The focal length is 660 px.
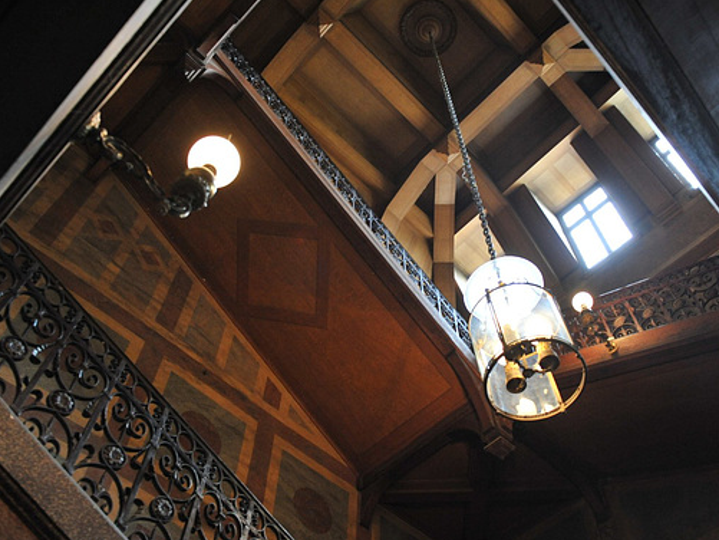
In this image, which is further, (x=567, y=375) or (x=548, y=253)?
(x=548, y=253)

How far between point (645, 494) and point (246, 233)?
16.1 feet

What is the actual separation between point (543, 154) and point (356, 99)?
3008 millimetres

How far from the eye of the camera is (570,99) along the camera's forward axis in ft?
31.0

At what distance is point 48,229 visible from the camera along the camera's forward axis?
20.0 feet

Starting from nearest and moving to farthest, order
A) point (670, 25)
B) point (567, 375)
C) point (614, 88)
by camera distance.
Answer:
point (670, 25)
point (567, 375)
point (614, 88)

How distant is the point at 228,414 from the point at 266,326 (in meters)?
1.21

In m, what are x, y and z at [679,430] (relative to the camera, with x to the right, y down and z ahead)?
(3.05, 1.53, 6.12)

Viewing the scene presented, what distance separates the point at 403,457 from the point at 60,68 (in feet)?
17.9

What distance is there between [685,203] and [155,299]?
6501 millimetres

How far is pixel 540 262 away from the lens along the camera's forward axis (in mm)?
9437

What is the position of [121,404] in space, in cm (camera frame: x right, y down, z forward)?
(-137, 77, 388)

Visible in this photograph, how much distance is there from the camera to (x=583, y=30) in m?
3.31

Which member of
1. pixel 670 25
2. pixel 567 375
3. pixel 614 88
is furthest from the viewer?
pixel 614 88

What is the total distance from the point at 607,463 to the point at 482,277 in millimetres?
3532

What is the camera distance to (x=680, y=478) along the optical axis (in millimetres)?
6403

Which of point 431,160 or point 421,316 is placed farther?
point 431,160

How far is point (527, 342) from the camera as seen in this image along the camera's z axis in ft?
11.7

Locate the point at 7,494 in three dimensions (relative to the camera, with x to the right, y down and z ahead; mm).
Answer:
(-1484, 951, 2873)

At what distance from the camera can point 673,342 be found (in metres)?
5.51

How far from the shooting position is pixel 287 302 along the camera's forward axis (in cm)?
704

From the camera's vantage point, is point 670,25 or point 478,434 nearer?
point 670,25

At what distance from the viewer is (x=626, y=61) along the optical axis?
3.43m
